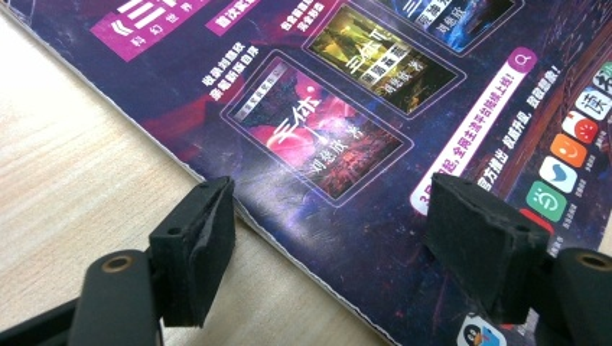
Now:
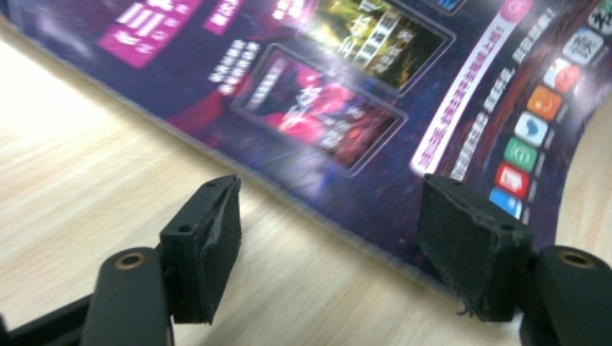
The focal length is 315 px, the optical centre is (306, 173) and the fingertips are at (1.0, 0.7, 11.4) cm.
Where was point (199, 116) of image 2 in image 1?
[181, 121]
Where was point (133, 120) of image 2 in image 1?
[121, 123]
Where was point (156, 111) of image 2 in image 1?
[135, 111]
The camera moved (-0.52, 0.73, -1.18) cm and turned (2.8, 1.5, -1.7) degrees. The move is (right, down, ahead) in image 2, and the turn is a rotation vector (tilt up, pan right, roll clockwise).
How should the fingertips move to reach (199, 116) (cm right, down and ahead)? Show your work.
Same point in image 1: (181, 121)
Lens distortion: small
Without the rotation = (181, 121) rotated by (-2.8, -1.5, 1.7) degrees = (174, 132)
Disparity in x = 174 - 199 = -25 px
Pixels from centre = 174 - 306 = -132 px
Depth = (focal length × move right - pixels from centre × move ahead) / disparity = (315 × (-0.52) - (-132) × (-1.18)) / (-25) = (-163.8 - 155.76) / (-25) = -319.56 / (-25) = 12.8 cm
Right of the camera = (x - centre x) × depth / focal length = (199 - 306) × 12.8 / 315 = -4.3 cm
Down from the camera = (y - centre y) × depth / focal length = (116 - 173) × 12.8 / 315 = -2.3 cm
Offset = (right, down, depth) - fingertips = (-4.3, -2.3, 12.8) - (1.0, 0.7, 11.4) = (-5.3, -3.0, 1.4) cm
If I closed now, would that point be between the fingertips? no
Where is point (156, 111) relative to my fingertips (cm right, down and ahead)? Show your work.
Same point in image 1: (135, 111)
Lens distortion: small
Without the rotation = (135, 111) rotated by (-2.8, -1.5, 1.7) degrees = (127, 121)
Disparity in x = 127 - 156 = -29 px
Pixels from centre = 127 - 306 = -179 px
Depth = (focal length × move right - pixels from centre × move ahead) / disparity = (315 × (-0.52) - (-179) × (-1.18)) / (-29) = (-163.8 - 211.22) / (-29) = -375.02 / (-29) = 12.9 cm
Right of the camera = (x - centre x) × depth / focal length = (156 - 306) × 12.9 / 315 = -6.1 cm
Down from the camera = (y - centre y) × depth / focal length = (111 - 173) × 12.9 / 315 = -2.5 cm
Offset = (right, down, depth) - fingertips = (-6.1, -2.5, 12.9) - (1.0, 0.7, 11.4) = (-7.1, -3.2, 1.5) cm
If I closed now, would that point be between the fingertips? no
